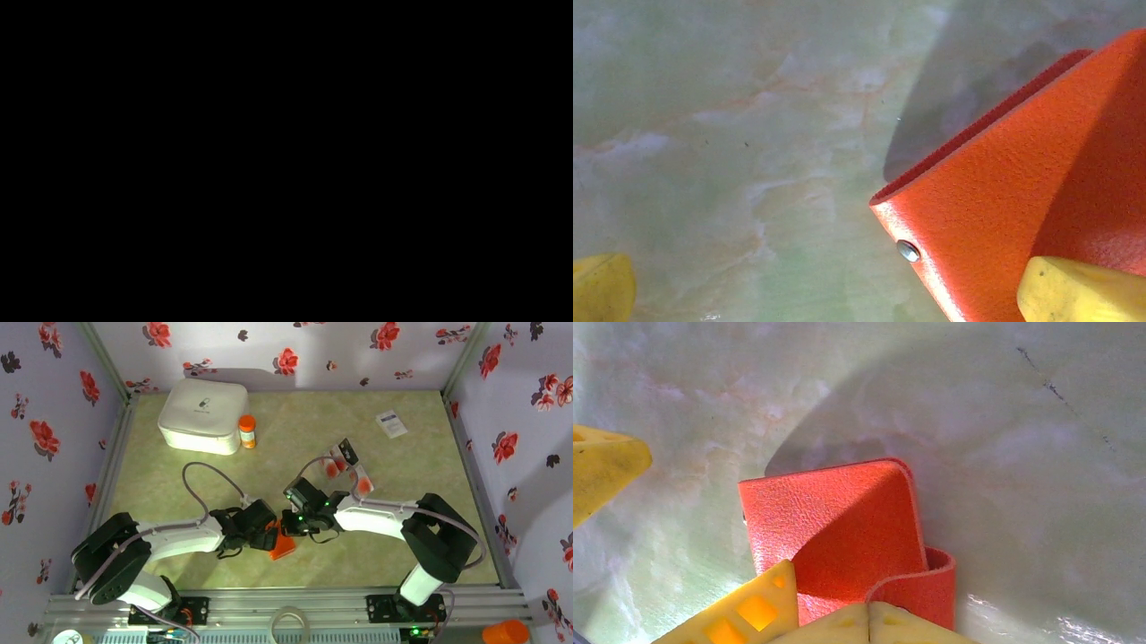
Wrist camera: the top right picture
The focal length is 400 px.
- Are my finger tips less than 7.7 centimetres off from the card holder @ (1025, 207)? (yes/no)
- yes
